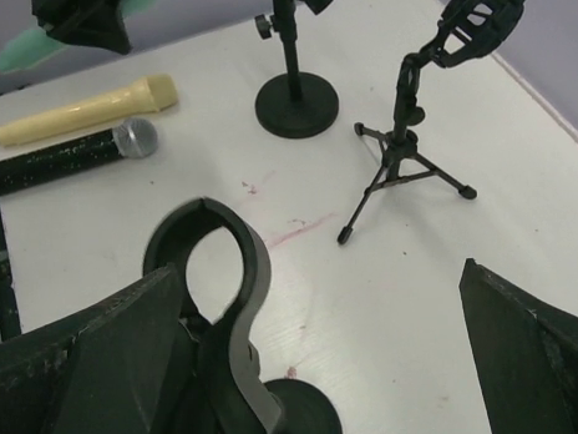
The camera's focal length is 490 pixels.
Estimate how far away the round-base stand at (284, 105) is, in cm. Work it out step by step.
Actual span ≈ 11.2 cm
Opposite edges: (255, 105), (338, 105)
Span in pixels = 338 - 255 = 83 px
Distance from the camera = focal length * actual span / span in pixels = 490 * 11.2 / 83 = 66.1 cm
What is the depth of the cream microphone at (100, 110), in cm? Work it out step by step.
Actual span ≈ 23.3 cm
Opposite edges: (1, 144), (175, 86)
Span in pixels = sqrt((175 - 1)^2 + (144 - 86)^2) = 183 px
Distance from the camera = focal length * actual span / span in pixels = 490 * 23.3 / 183 = 62.4 cm
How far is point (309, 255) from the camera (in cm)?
56.1
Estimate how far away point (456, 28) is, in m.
0.38
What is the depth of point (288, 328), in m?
0.51
